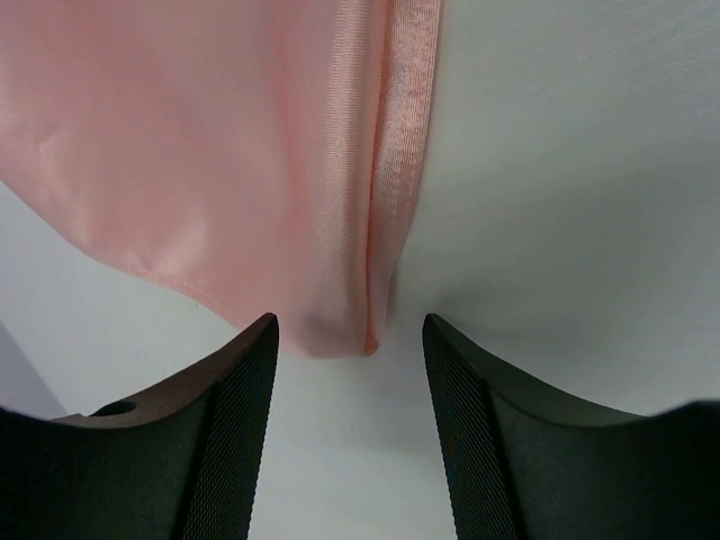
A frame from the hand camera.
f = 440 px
For this photo, is point (87, 320) or point (647, 63) closer to the camera? point (647, 63)
what is distance of point (232, 250) to the camera 7.0 inches
Please tell me the depth of point (276, 442) as seen from the camera. 9.6 inches
Taking 2 inches as the threshold, is point (546, 56) beyond it from the camera? yes
Along the viewing direction, how far away is point (296, 515)? 10.8 inches
Along the viewing direction, how far away is point (702, 149)? 3.6 inches
Checking: how far is point (87, 320) from point (296, 515)? 7.7 inches
